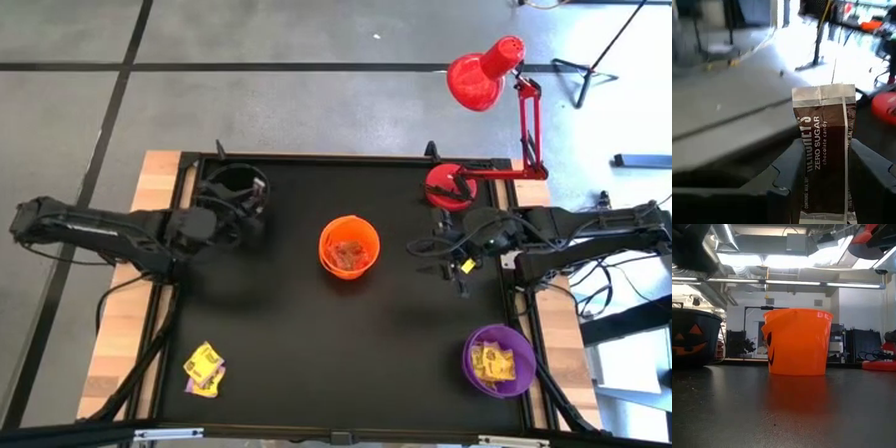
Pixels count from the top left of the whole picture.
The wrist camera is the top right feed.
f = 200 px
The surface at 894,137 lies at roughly 49.4 cm from the camera.
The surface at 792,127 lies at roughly 49.5 cm from the camera.
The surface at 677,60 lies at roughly 311.1 cm from the camera.
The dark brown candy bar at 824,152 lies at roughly 9.2 cm from the camera.
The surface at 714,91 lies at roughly 243.7 cm from the camera.
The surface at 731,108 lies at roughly 214.6 cm from the camera.
